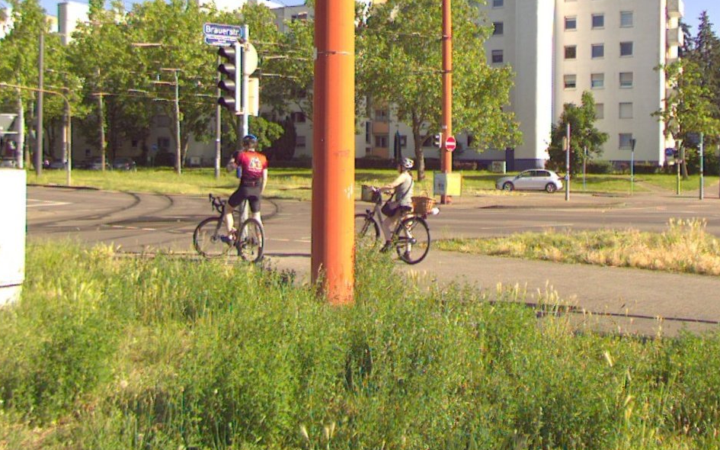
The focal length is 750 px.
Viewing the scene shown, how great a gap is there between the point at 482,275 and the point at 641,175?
5247 centimetres

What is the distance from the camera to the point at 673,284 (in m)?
9.34

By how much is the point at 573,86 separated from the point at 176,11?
38918 millimetres

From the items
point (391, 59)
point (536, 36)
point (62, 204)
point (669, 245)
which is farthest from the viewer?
point (536, 36)

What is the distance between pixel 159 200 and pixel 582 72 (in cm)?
5289

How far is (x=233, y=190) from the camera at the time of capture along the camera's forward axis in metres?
11.9

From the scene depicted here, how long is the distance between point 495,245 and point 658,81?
6370 cm

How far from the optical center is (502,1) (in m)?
74.3

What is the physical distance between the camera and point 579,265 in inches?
432

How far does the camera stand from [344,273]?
7.69 m

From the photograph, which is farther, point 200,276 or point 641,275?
point 641,275

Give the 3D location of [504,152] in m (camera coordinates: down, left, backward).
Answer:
(-6.80, -14.10, -72.92)

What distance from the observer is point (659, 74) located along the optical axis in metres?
70.0

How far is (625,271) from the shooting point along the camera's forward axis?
10.4m

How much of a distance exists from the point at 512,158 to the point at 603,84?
10959 millimetres

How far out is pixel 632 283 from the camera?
9.44m

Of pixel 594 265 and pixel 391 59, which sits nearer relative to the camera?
pixel 594 265

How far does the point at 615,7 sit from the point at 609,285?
66.8 metres

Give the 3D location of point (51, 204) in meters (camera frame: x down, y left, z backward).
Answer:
(-0.72, 10.99, -27.01)

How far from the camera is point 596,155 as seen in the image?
66.2 metres

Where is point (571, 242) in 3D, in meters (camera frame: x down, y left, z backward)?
(0.27, -3.56, -12.61)

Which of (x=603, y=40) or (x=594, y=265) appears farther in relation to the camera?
(x=603, y=40)

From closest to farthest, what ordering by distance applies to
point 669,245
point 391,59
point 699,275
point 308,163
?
point 308,163, point 699,275, point 669,245, point 391,59
